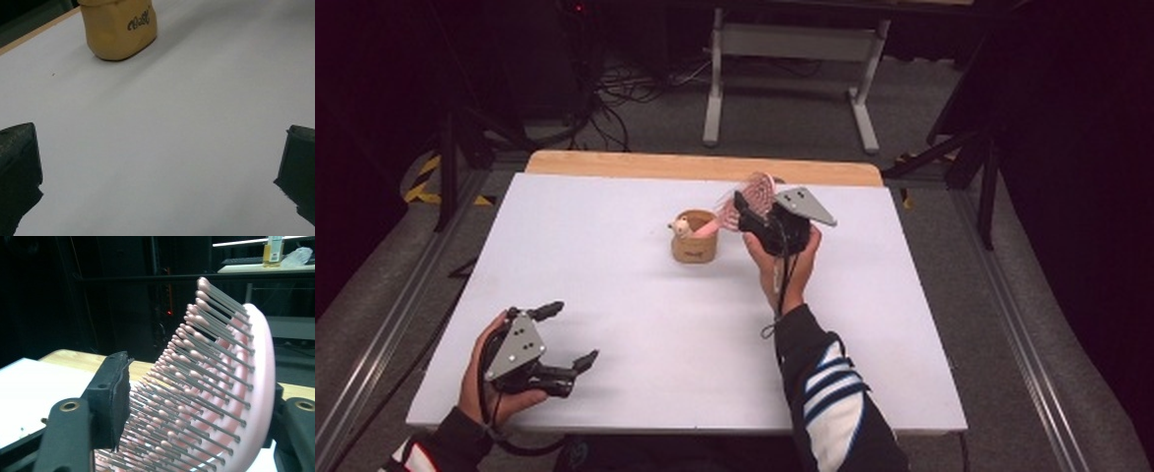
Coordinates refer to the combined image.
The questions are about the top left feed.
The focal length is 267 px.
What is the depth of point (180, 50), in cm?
28.6
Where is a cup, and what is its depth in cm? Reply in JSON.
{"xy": [119, 25], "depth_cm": 26.9}
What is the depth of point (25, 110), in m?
0.270
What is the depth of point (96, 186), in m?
0.179
